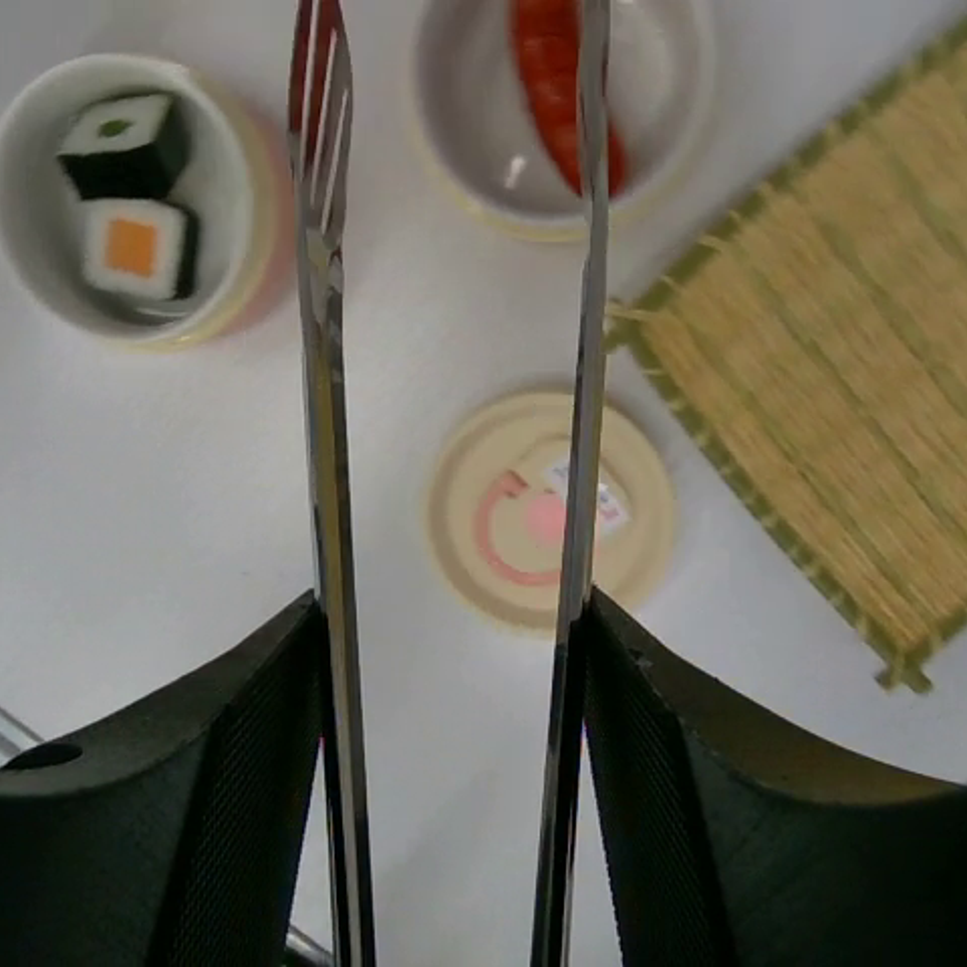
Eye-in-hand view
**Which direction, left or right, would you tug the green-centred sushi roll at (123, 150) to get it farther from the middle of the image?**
left

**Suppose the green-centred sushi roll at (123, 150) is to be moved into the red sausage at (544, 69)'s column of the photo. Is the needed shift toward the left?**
no

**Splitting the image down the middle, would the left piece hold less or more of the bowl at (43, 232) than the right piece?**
more

